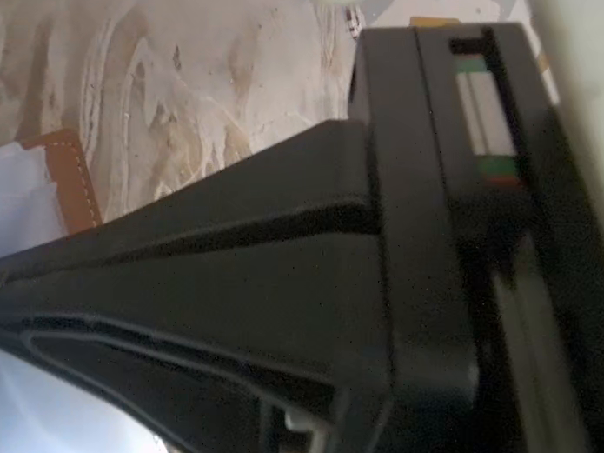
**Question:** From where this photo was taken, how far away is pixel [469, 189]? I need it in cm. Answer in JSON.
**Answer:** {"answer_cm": 9.8}

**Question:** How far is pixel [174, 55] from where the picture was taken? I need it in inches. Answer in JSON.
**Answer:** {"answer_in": 8.9}

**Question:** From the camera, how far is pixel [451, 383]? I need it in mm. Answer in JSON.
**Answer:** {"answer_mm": 78}

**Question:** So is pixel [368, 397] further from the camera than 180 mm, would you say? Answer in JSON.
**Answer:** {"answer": false}

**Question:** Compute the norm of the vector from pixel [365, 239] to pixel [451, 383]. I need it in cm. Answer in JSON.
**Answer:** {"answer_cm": 2.2}

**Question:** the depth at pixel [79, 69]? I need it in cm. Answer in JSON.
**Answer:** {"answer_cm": 16.5}

